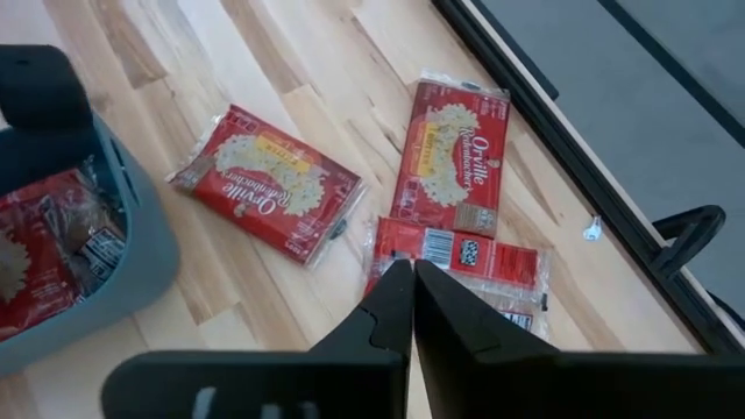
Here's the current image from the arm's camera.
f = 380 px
Operator: gripper to the red popcorn bag at (257,175): go left or go right?
Robot: left
Operator: Tell me how much farther the gripper must advance to line up with the red popcorn bag at (257,175). Use inches.
Robot: 10.4
